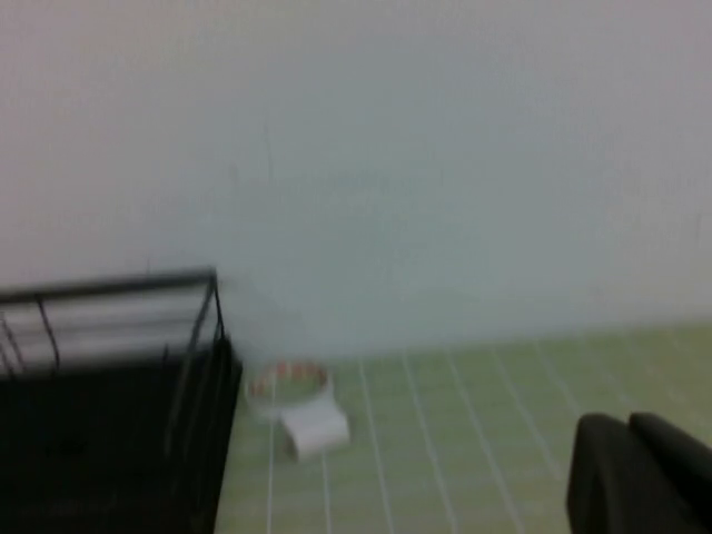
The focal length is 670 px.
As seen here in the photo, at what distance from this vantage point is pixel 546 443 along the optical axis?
23.39 inches

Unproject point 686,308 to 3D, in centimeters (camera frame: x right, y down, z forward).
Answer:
(36.6, 2.9, 74.7)

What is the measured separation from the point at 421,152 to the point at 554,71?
0.139 meters

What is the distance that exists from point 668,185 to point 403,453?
14.77 inches

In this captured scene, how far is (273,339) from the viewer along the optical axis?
0.739 m

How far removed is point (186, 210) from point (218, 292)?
92 mm

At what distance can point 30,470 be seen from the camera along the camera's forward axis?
0.593 m

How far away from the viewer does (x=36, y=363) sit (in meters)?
0.745

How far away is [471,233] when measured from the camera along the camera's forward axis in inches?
27.26

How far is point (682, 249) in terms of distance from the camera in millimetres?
714

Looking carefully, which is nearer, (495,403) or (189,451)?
(189,451)

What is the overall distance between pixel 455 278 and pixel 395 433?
7.25 inches

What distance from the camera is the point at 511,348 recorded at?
731 mm

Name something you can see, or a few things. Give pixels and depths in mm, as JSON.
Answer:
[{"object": "rack", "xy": [100, 444], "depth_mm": 618}]

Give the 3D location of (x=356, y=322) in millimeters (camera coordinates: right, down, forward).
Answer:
(3, 44, 733)

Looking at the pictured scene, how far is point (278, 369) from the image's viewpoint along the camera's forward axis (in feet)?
2.378

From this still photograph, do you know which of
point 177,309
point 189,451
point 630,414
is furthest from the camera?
point 177,309
